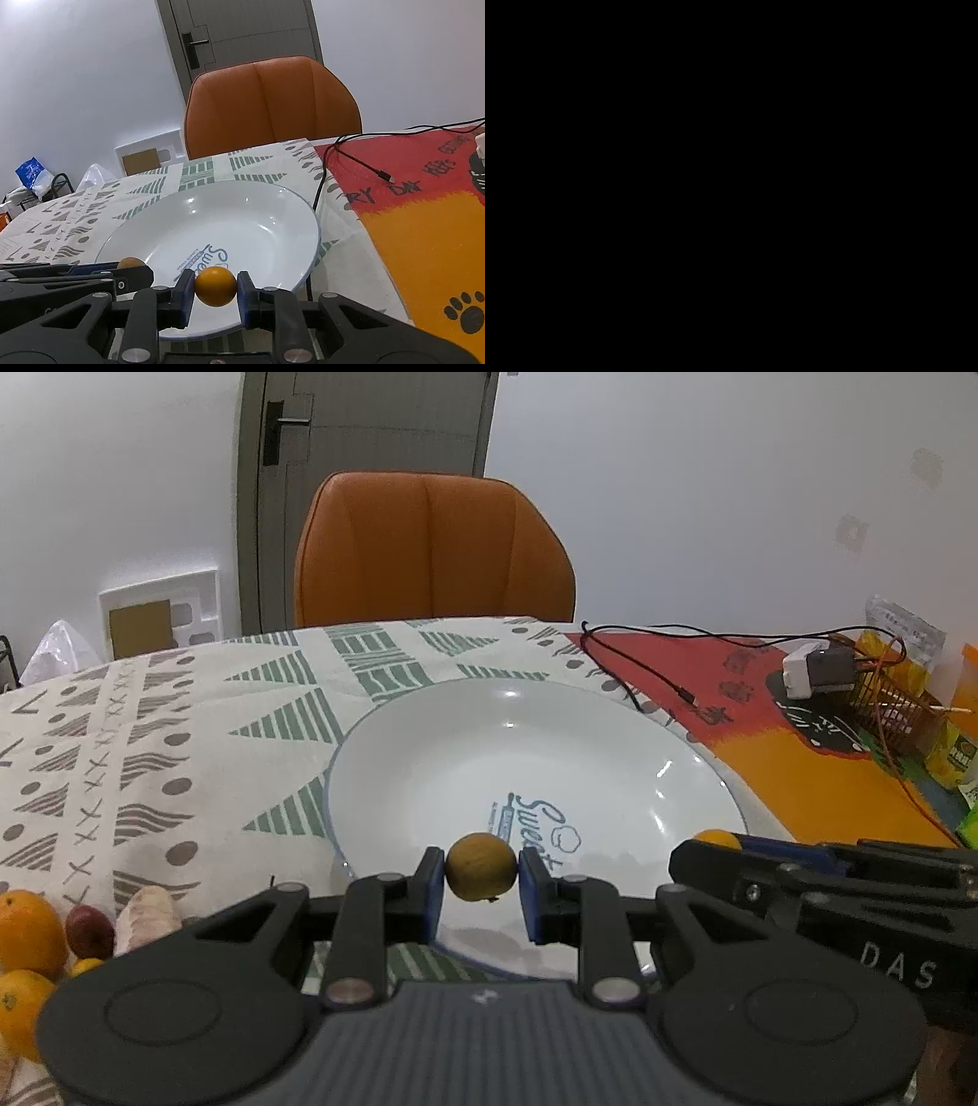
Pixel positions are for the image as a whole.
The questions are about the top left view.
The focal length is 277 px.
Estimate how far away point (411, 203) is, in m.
0.265
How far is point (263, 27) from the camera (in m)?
1.345
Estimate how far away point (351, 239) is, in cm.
22.1
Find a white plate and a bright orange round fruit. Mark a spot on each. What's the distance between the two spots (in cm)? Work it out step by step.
White plate: at (266, 225), depth ≈ 27.0 cm
Bright orange round fruit: at (216, 286), depth ≈ 12.9 cm
Gap in the image plane ≈ 5.3 cm
Depth gap = 27.0 - 12.9 = 14.1 cm
Distance = sqrt(gap in the image plane^2 + depth gap^2) = sqrt(5.3^2 + 14.1^2) = 15.1 cm
